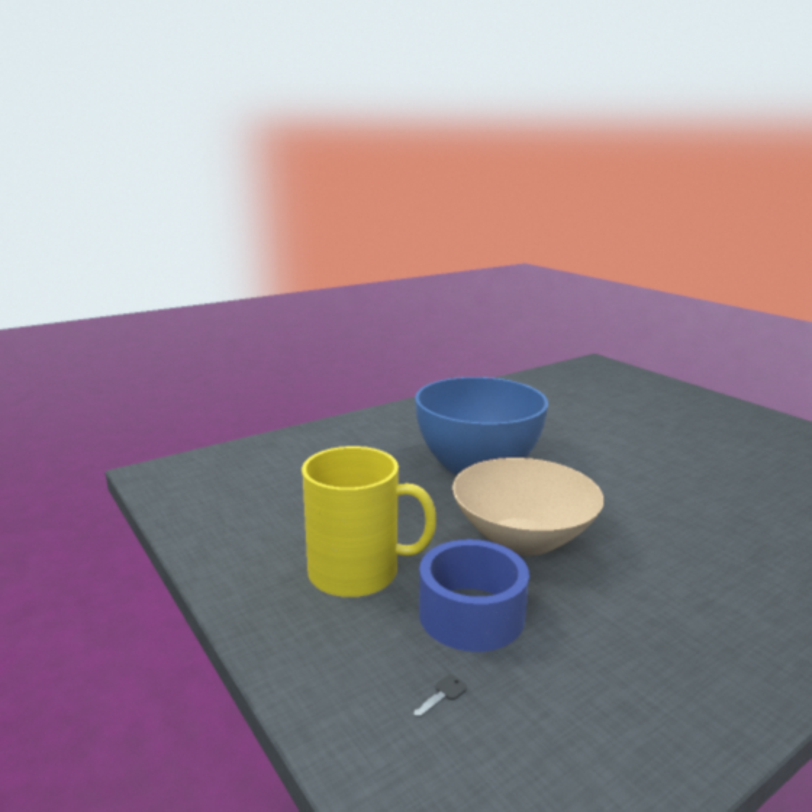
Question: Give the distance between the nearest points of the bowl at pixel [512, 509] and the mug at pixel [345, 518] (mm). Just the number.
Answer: 41

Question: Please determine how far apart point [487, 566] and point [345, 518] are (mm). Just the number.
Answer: 140

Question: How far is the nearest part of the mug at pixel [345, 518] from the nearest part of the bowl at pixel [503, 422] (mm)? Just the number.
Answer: 152

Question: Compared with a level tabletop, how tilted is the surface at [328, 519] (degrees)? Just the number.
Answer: 90

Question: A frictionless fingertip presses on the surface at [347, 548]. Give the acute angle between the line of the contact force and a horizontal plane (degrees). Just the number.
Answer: 0

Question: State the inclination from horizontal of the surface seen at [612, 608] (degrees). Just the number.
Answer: 0

